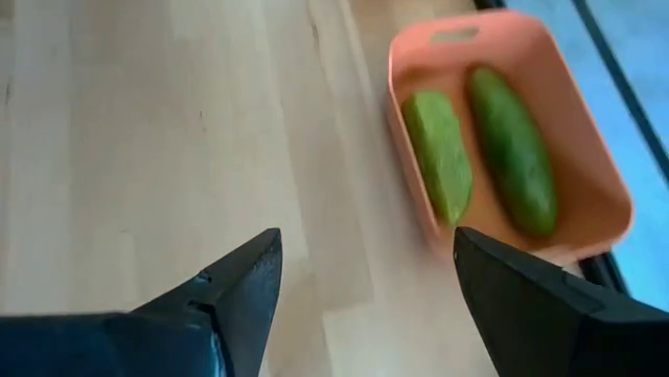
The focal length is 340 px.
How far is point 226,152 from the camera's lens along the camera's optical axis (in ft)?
1.014

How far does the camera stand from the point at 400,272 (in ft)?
0.964

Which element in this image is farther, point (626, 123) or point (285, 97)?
point (626, 123)

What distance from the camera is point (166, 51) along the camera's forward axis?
0.333 m

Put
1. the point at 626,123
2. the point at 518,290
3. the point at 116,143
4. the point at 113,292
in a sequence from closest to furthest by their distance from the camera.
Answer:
1. the point at 518,290
2. the point at 113,292
3. the point at 116,143
4. the point at 626,123

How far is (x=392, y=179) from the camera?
31.8 cm

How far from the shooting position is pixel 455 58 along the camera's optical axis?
1.057ft

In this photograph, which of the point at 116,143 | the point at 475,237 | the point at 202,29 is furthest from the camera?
the point at 202,29

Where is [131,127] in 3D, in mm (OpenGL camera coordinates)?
(-185, 56, -306)

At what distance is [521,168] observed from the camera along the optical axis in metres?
0.287

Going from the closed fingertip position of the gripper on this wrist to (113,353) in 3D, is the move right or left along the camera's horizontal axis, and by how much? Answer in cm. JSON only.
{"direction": "left", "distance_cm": 3.6}

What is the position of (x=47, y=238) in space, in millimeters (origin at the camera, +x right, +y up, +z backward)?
(-232, -39, -272)

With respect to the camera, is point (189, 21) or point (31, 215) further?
point (189, 21)

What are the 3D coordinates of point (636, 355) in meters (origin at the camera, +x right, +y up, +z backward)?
(0.043, -0.024, -0.048)

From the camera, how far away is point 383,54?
357 mm

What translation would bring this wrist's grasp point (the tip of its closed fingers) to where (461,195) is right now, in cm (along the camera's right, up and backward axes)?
(9.1, 1.4, -16.5)

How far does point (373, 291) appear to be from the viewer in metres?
0.287

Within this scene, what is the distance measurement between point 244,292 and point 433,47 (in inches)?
11.51

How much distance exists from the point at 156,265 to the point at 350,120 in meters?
0.213

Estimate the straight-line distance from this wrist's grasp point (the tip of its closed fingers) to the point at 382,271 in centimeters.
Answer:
19.3

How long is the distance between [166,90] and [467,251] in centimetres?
31.8

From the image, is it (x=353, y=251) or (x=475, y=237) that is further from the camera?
(x=353, y=251)

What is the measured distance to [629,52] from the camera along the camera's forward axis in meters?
1.491

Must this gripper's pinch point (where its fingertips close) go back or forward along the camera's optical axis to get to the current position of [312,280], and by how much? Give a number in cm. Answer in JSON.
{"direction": "forward", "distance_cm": 17.5}

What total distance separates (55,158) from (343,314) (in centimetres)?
28.0

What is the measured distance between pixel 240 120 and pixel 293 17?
13.2cm

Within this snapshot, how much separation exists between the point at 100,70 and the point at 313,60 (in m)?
0.202
